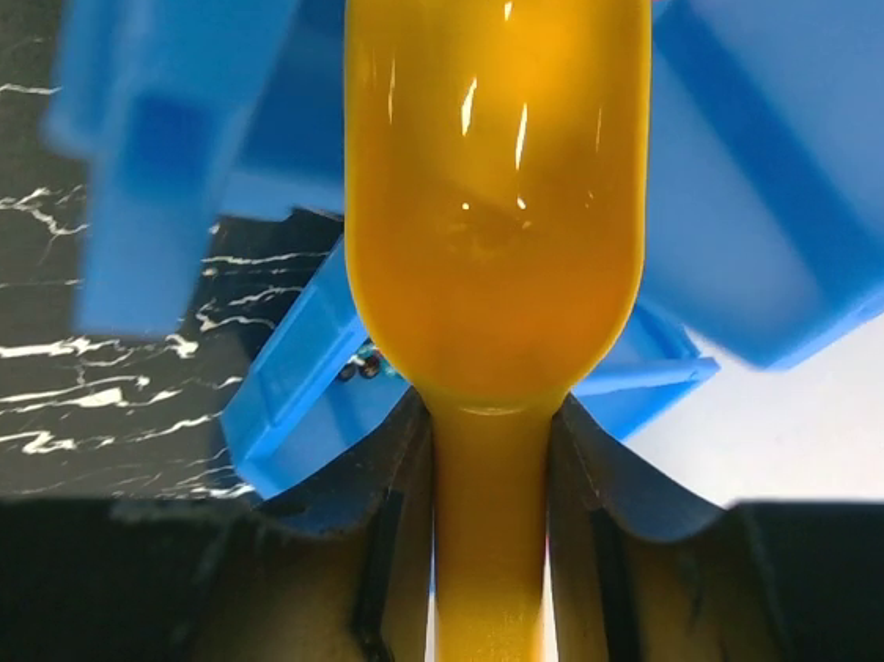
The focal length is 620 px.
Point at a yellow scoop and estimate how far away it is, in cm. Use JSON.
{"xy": [497, 21], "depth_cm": 10.6}
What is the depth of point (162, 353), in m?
0.294
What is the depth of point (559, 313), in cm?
11.5
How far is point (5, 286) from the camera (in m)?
0.223
